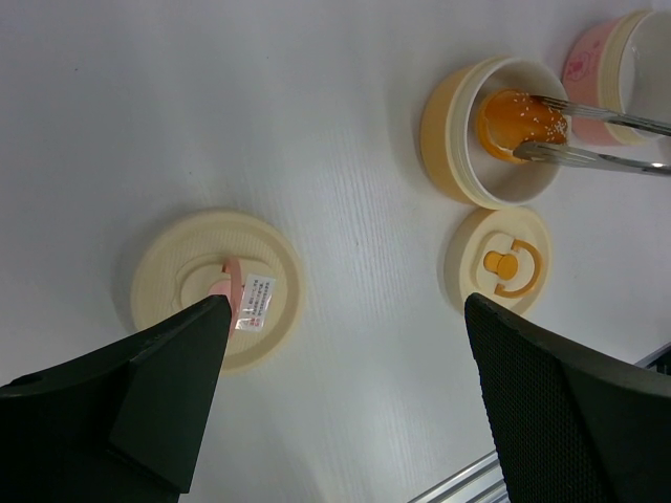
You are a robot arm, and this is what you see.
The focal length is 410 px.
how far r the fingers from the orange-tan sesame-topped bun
About 22 centimetres
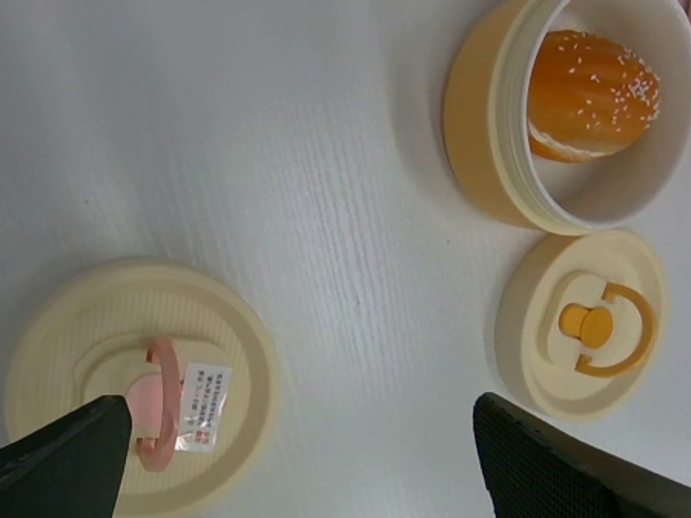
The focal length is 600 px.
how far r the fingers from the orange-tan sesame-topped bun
About 20 centimetres
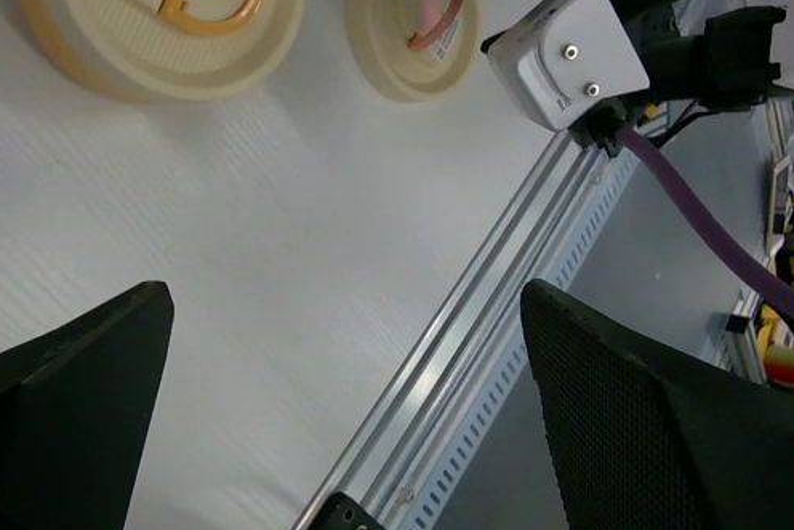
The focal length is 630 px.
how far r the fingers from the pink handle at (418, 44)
About 30 centimetres
